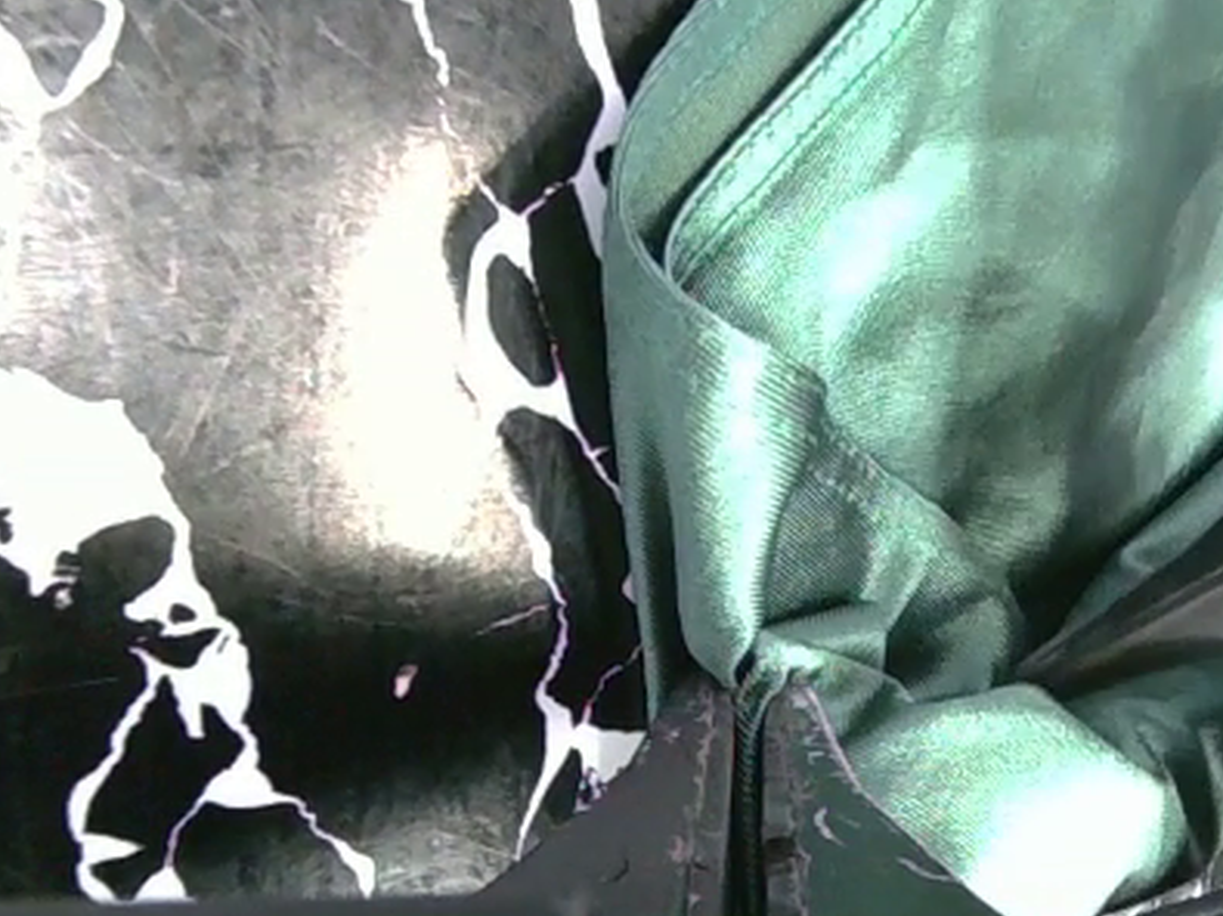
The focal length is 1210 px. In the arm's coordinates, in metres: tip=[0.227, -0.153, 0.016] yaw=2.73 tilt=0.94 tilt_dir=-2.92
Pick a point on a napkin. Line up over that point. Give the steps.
Napkin: pixel (1017, 298)
Going straight down, the gripper lands at: (756, 709)
Error right in the image ≈ 0.070 m
Error up in the image ≈ 0.042 m
Image right, in the arm's axes = (cos(yaw), sin(yaw)) = (cos(2.73), sin(2.73)) = (-0.916, 0.400)
Image up, in the arm's axes = (-sin(yaw), cos(yaw)) = (-0.400, -0.916)
Move = error right × image right + error up × image up = 0.070 × (-0.916, 0.400) + 0.042 × (-0.400, -0.916) = (-0.081, -0.010) m
Target = tip + move = (0.227, -0.153) + (-0.081, -0.010) = (0.146, -0.163) m
Length of the move = √((-0.081)² + (-0.010)²) = 0.082 m
Lined up to begin with (within 0.02 m)? 0.082 ≥ 0.02, so no
